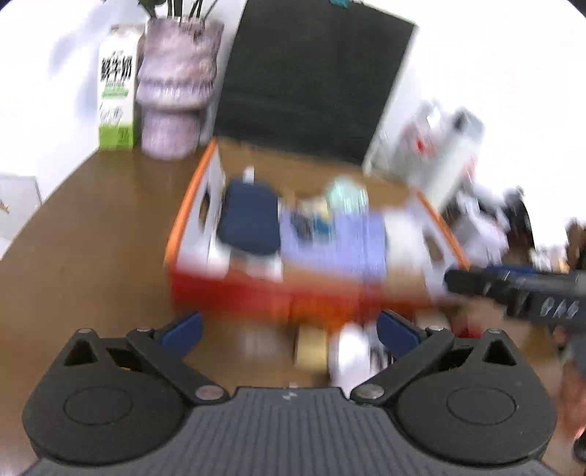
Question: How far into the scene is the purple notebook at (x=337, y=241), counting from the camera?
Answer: The depth is 32.5 cm.

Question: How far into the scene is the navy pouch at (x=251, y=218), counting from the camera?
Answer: The depth is 28.2 cm.

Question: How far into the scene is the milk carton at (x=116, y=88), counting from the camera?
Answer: The depth is 31.7 cm.

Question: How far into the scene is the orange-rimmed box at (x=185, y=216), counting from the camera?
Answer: The depth is 21.3 cm.

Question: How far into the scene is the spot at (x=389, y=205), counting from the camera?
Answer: The depth is 40.9 cm.

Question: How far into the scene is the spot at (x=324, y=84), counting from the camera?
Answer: The depth is 34.1 cm.

